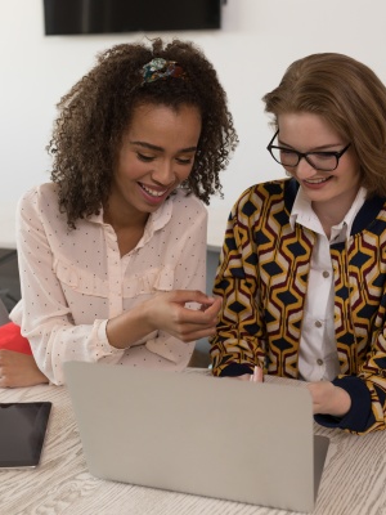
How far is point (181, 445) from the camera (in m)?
0.97
